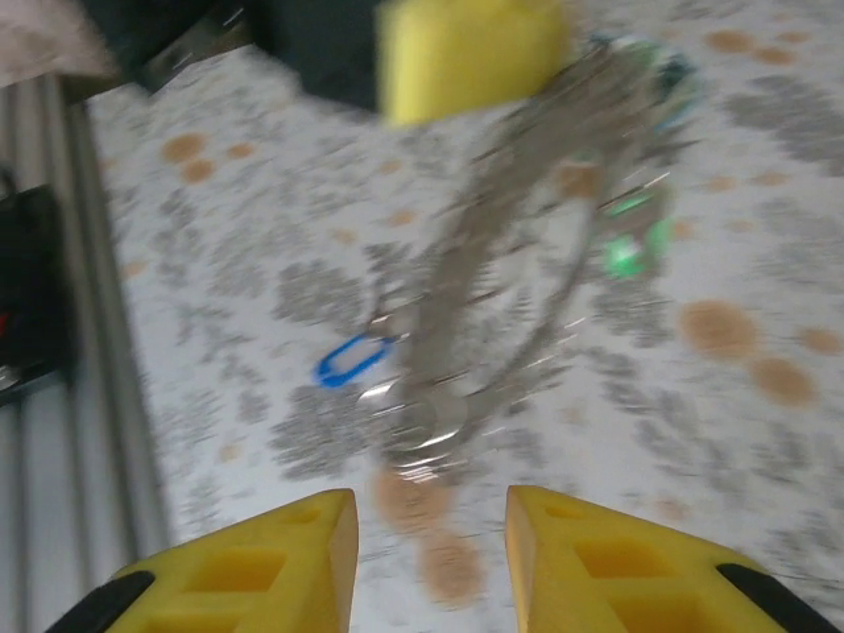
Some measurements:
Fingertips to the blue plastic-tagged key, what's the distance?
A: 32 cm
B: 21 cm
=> B
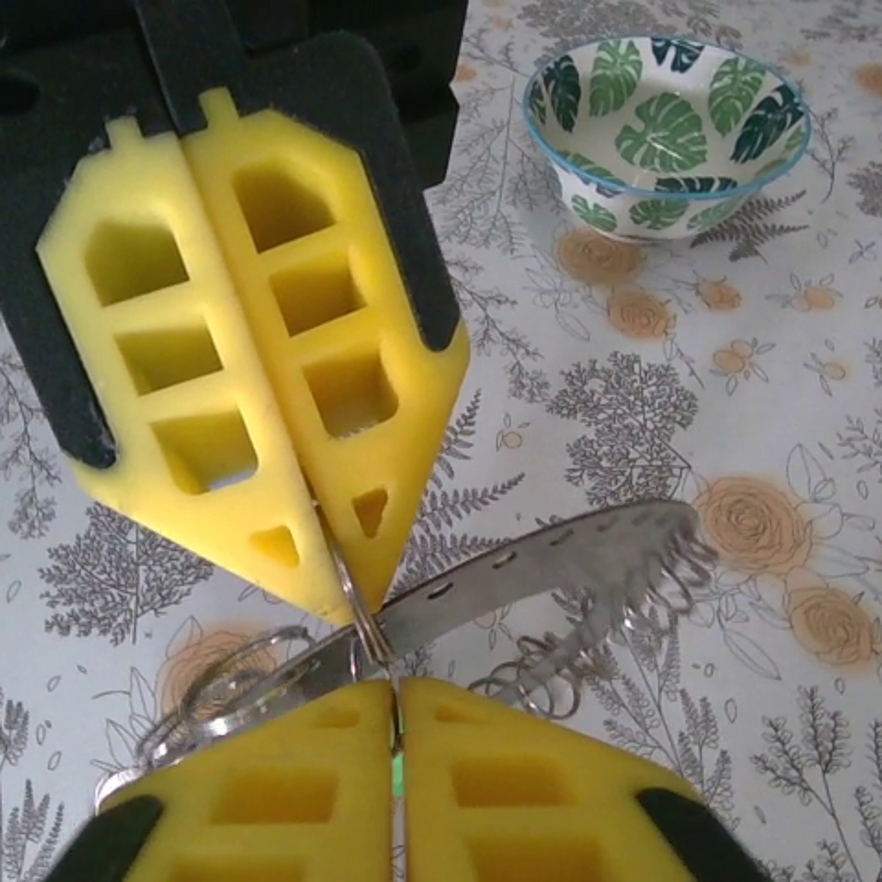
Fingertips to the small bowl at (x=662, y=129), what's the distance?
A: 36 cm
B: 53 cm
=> A
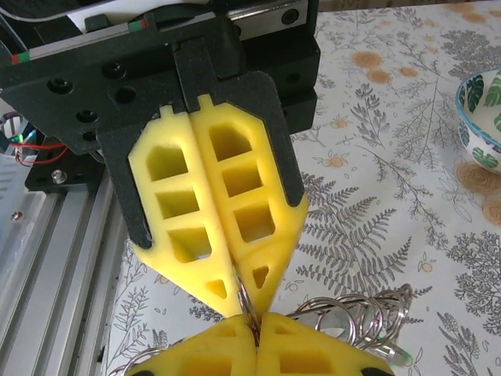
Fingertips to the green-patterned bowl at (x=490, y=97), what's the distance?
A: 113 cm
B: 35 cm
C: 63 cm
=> B
